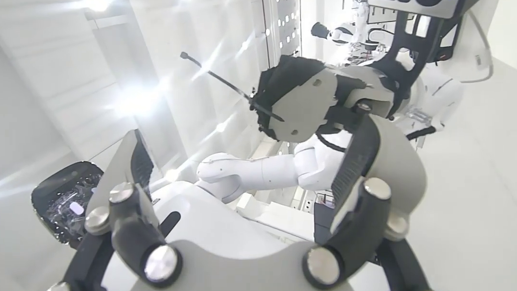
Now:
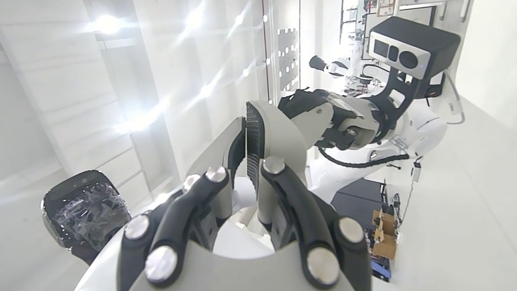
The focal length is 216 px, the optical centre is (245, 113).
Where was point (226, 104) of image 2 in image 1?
[227, 80]
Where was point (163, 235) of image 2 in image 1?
on the gripper
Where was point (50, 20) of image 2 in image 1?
[34, 0]
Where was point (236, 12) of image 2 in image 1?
out of view
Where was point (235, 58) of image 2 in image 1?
[234, 31]
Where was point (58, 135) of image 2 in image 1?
[62, 121]
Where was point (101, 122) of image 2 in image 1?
[103, 105]
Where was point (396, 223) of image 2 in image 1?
hidden
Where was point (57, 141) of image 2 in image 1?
[62, 126]
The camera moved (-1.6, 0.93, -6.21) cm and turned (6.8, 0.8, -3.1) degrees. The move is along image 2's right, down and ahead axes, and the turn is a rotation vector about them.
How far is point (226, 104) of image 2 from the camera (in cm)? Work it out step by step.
In image 1: (227, 80)
Lens distortion: small
Corrected for the turn = (227, 80) rotated by (-6.8, -0.8, 3.1) degrees = (225, 105)
Disparity in x = 225 - 226 = -1 px, too small to triangulate
Estimated depth ≈ 661.1 cm
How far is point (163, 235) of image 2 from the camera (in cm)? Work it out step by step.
In image 1: it moves with the camera, so can't triangulate
Estimated depth ≈ 6.5 cm
